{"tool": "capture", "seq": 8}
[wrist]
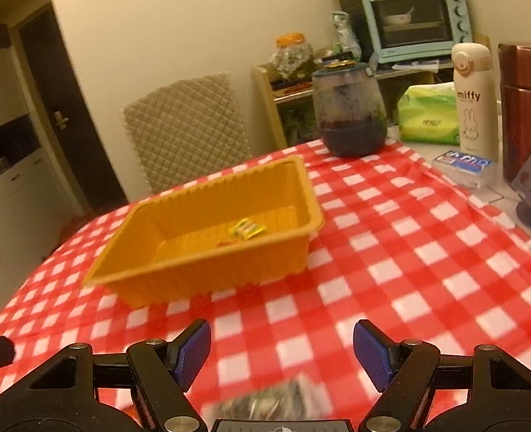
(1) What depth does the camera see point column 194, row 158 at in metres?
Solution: 1.27
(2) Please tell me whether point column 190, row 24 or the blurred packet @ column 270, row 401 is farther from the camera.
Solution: point column 190, row 24
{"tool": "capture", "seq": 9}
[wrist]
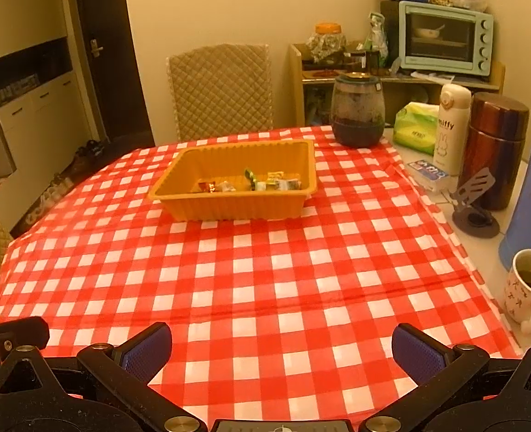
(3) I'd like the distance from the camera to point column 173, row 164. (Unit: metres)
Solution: 0.64
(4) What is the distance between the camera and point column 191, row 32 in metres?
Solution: 1.43
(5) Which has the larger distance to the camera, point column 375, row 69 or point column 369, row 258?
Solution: point column 375, row 69
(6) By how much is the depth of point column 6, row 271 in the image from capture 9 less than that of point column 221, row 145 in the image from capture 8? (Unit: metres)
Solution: 0.71
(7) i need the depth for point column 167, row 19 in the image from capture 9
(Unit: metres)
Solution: 1.39
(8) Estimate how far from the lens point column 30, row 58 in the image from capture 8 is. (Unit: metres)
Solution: 2.48
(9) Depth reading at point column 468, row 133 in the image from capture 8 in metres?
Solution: 0.45
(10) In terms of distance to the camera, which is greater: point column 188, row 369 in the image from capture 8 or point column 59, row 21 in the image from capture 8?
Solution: point column 59, row 21 in the image from capture 8
